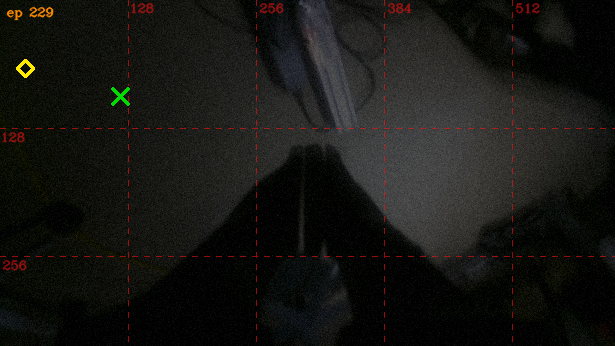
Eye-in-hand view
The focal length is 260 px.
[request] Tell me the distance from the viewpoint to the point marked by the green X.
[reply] Somewhere near 23.2 in.
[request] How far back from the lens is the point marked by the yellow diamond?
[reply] Estimated at 20.4 in.
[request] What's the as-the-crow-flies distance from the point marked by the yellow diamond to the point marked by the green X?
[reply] Somewhere around 6.6 in.
